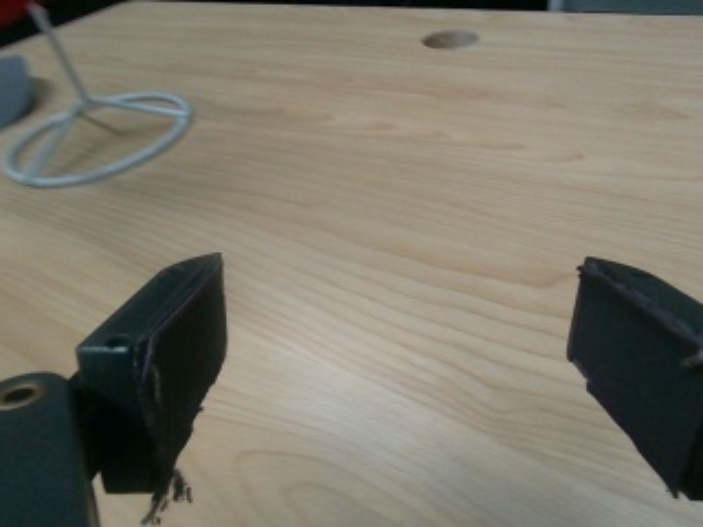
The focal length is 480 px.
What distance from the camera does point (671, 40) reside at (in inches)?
14.38

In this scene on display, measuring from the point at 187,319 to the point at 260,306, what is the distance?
0.433 feet

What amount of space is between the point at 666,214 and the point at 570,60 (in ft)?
0.632

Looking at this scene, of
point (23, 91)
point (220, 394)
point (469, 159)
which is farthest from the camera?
point (23, 91)

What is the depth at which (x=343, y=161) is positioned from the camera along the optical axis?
0.290 meters

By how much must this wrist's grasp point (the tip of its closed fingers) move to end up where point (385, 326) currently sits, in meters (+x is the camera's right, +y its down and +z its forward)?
(0.005, 0.019, 0.080)

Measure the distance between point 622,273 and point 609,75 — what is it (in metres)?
0.309

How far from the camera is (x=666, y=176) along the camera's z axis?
0.242 meters

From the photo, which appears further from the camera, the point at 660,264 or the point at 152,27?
the point at 152,27

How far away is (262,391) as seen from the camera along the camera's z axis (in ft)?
0.579

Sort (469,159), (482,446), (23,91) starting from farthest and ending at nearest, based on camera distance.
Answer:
(23,91)
(469,159)
(482,446)

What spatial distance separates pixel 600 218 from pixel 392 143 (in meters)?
0.130

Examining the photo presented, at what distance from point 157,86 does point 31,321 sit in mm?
281

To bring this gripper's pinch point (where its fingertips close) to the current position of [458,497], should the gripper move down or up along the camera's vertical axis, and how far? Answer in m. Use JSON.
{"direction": "down", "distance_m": 0.063}

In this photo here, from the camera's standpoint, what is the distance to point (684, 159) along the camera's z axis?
0.823 ft

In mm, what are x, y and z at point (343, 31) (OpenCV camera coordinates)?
(-8, -231, 474)

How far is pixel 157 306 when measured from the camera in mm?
75

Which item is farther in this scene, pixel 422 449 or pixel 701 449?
pixel 422 449

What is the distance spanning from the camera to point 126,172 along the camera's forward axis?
31.4 cm

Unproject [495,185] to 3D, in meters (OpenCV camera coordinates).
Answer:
(0.076, -0.041, 0.254)

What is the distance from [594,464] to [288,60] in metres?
0.402

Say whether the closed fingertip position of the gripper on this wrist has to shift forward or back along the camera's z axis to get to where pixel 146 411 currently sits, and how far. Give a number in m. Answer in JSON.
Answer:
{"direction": "back", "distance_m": 0.047}

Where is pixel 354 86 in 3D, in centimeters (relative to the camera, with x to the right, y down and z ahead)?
(0.3, -13.8, 37.1)

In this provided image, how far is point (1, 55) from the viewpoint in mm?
569

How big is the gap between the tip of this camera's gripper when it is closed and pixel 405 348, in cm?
7.7

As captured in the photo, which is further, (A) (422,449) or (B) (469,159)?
(B) (469,159)

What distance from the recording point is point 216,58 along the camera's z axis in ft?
1.527
